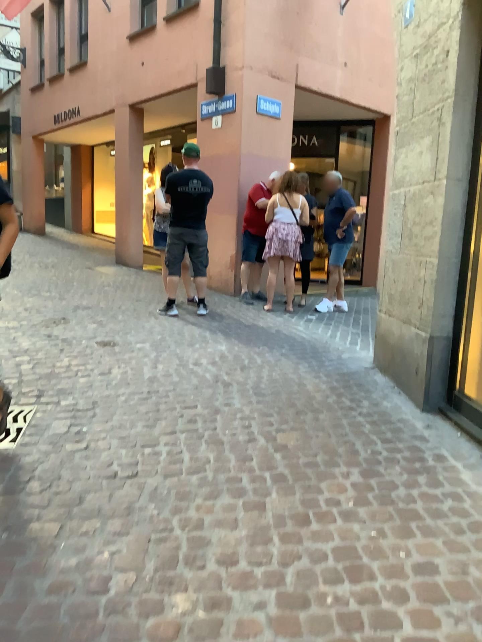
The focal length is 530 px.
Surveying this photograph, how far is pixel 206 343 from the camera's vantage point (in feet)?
15.1

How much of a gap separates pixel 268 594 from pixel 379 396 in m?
2.09

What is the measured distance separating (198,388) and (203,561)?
1764 millimetres

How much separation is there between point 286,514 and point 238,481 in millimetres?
315

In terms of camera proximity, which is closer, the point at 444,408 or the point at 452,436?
the point at 452,436

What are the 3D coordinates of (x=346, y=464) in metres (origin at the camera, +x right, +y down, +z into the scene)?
(0.51, 0.72, 2.56)

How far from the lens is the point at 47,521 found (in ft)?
6.53

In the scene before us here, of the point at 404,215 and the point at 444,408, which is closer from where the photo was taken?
the point at 444,408

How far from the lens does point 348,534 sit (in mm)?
1996

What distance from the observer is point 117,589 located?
5.45 feet

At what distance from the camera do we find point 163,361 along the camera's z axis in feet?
13.4

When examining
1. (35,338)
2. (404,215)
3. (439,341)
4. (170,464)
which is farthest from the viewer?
(35,338)

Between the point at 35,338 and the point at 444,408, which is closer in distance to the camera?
the point at 444,408

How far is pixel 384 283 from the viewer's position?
154 inches

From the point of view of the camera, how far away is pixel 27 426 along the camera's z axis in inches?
112

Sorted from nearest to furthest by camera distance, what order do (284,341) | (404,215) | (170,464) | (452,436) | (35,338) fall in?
(170,464) → (452,436) → (404,215) → (35,338) → (284,341)

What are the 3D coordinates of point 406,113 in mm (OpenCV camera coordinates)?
(1110, -1341, 3555)

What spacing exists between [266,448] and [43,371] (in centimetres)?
185

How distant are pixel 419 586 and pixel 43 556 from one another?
125 cm

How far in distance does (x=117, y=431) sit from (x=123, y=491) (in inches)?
24.6

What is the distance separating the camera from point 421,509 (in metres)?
2.19

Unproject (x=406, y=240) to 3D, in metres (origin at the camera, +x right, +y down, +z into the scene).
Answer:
(1.11, -0.49, 3.56)

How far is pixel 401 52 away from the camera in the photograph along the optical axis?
12.1 ft
